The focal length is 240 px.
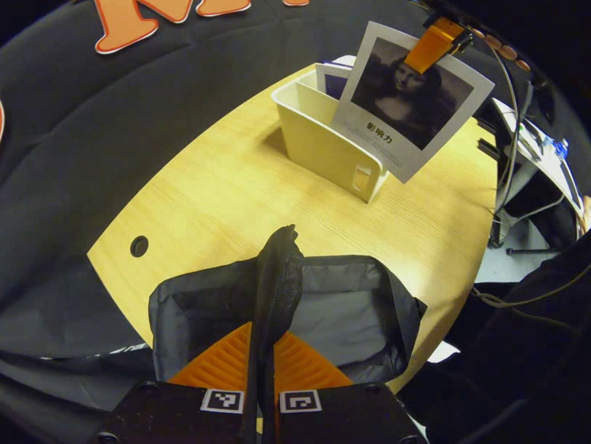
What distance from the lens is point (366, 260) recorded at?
42.3 centimetres

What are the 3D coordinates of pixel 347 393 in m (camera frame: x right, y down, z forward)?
(0.023, 0.068, 0.061)

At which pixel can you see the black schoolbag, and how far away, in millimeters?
[350, 312], 400 millimeters

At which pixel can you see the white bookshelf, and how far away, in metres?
(322, 143), 0.426 metres

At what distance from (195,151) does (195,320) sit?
0.517 meters

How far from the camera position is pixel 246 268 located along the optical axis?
418 mm

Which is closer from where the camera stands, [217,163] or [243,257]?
[243,257]

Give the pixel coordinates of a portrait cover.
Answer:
[415,101]

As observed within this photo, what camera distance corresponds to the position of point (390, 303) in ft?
1.321

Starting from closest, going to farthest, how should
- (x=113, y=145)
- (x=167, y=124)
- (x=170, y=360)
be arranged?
(x=170, y=360) → (x=113, y=145) → (x=167, y=124)

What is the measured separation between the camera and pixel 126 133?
0.392 m

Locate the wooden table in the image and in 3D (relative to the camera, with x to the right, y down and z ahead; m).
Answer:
(227, 188), at (-0.162, -0.094, 0.537)

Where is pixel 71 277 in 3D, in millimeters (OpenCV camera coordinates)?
(-690, 189, 451)

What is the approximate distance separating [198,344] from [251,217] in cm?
31.3

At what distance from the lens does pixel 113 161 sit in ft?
1.335

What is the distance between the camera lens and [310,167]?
529 mm

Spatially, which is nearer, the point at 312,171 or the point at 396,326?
the point at 396,326

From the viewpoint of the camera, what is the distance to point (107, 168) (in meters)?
0.406

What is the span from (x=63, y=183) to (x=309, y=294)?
0.595 m

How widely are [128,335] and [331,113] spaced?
0.801 metres

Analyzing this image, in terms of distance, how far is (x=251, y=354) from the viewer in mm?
93
